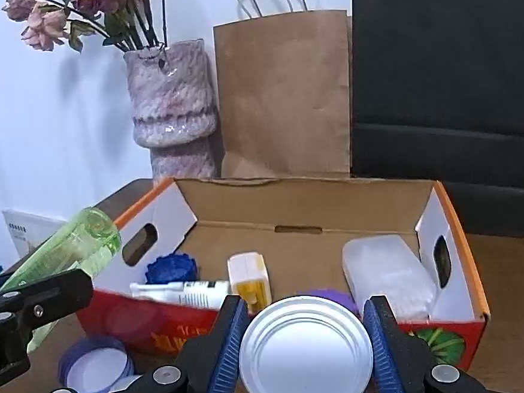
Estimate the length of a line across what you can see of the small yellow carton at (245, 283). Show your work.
Physical size ≈ 3.2 cm
Endpoints: (230, 287), (268, 279)
Size in pixels = √((268 - 230)² + (287 - 279)²) = 39 px
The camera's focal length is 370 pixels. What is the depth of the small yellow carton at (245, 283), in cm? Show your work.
Distance = focal length × physical size / size in pixels = 370 × 3.2 / 39 = 30.4 cm
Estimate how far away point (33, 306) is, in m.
0.110
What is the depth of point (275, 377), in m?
0.096
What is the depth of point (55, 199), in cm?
81.3
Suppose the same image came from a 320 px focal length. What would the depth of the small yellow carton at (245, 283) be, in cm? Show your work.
Distance = focal length × physical size / size in pixels = 320 × 3.2 / 39 = 26.3 cm
